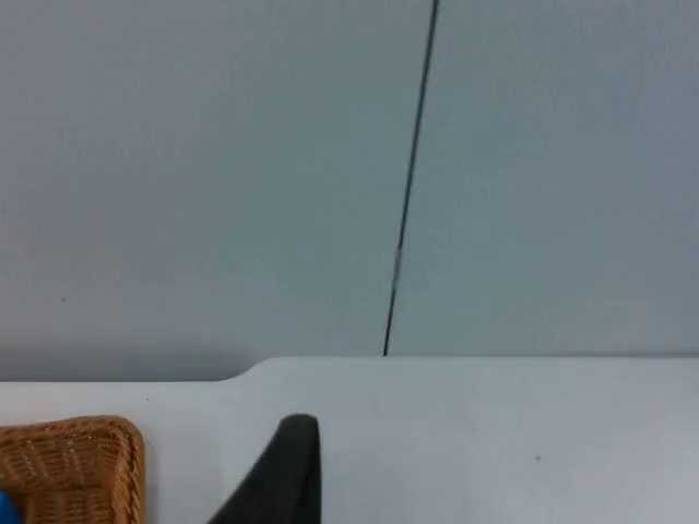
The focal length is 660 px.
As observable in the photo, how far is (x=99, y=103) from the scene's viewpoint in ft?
1.469

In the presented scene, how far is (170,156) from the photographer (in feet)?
1.580

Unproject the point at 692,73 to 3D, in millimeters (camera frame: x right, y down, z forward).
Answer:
(226, -136, 441)

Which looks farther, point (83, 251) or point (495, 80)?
point (83, 251)

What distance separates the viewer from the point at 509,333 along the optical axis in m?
0.650

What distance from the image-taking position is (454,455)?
60.0 cm

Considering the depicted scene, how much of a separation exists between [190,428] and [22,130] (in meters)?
0.290

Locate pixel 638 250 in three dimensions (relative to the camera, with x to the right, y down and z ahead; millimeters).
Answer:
(245, -26, 567)

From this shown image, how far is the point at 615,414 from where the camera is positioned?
64.0 cm

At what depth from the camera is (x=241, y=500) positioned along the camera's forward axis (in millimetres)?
85

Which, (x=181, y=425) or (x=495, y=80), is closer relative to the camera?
(x=495, y=80)

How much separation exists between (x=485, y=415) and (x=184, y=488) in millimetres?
280

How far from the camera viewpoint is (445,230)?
544mm

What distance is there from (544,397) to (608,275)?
138mm

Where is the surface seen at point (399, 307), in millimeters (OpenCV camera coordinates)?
(47, 24, 616)

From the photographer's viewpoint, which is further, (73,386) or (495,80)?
(73,386)

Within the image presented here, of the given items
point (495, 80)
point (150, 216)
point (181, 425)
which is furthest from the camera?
point (181, 425)

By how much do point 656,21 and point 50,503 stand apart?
55.8cm

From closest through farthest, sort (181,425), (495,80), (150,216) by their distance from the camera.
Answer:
(495,80) < (150,216) < (181,425)

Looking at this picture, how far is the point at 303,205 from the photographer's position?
1.704 feet

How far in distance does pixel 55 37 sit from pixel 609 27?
1.120ft

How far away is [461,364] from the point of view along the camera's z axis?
0.674 m

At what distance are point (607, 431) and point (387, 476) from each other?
0.214 meters
